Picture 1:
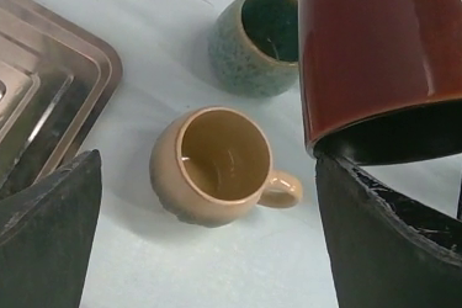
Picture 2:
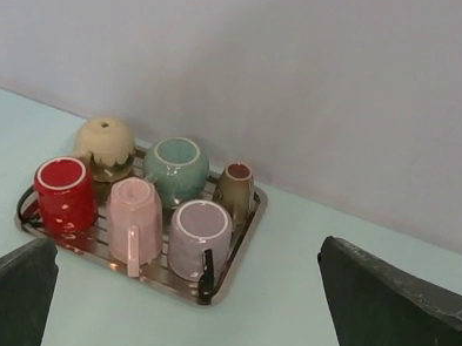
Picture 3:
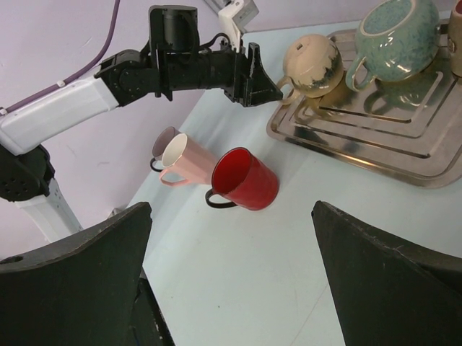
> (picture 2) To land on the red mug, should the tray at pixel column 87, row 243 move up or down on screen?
Up
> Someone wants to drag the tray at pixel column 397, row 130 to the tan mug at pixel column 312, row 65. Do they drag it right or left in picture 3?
Left
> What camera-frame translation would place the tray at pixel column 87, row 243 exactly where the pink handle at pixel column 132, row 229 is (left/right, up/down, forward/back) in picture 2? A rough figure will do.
77 mm to the right, 27 mm up, 81 mm back
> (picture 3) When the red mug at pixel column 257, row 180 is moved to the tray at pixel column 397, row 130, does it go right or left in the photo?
Right
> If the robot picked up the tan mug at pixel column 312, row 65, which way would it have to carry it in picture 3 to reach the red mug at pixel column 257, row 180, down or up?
Down
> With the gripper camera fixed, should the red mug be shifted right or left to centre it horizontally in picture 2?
Right
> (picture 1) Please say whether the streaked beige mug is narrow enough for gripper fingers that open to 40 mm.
No
